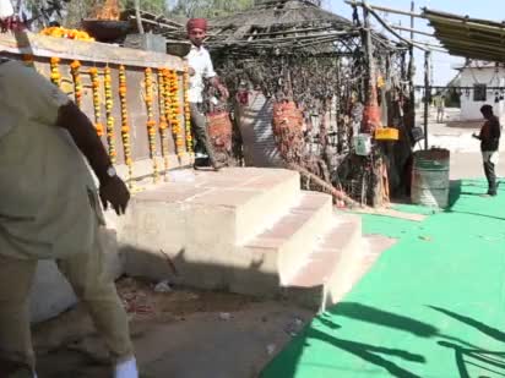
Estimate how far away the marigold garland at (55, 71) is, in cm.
386.1
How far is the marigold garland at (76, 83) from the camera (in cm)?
410.5
